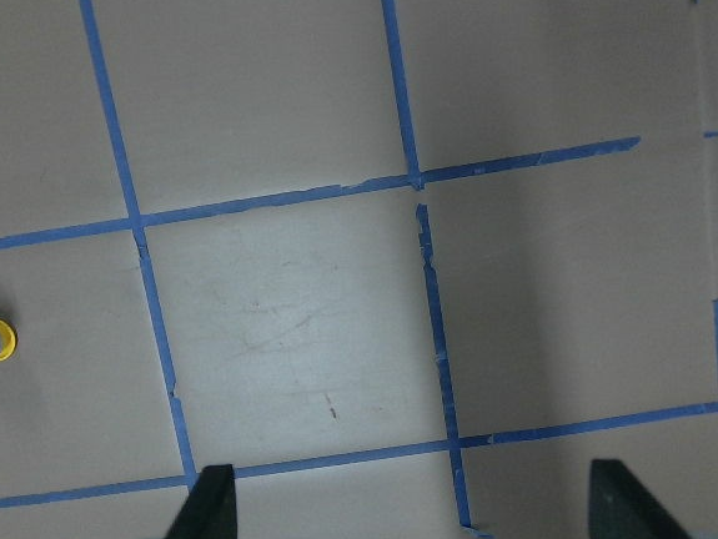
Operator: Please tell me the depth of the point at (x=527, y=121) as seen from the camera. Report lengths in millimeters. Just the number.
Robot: 472
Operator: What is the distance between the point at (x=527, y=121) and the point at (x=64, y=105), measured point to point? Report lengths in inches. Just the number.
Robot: 15.0
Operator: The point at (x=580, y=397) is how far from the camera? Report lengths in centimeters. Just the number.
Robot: 51.0
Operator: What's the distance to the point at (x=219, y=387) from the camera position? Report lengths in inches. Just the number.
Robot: 20.4
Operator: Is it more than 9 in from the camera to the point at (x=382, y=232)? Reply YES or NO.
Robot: YES
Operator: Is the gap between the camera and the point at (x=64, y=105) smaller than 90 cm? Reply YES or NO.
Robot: YES
